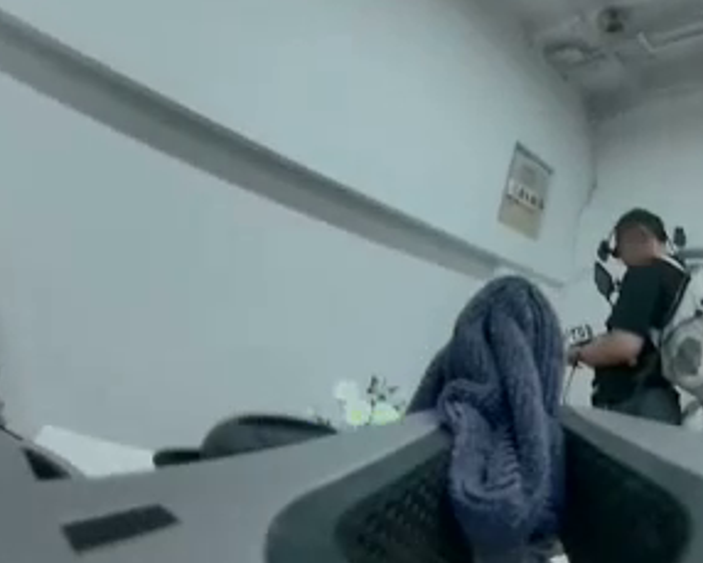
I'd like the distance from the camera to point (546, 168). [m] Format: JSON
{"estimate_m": 2.30}

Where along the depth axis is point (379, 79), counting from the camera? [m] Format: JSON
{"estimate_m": 1.71}

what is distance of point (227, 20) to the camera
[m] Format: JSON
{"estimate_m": 1.40}

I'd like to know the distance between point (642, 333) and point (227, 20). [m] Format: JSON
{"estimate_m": 1.95}

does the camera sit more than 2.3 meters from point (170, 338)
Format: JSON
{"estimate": false}

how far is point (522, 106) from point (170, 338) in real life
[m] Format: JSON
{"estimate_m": 2.37}

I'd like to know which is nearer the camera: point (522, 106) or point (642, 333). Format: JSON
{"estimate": "point (642, 333)"}

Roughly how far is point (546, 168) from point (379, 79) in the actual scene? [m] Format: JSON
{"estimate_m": 1.41}

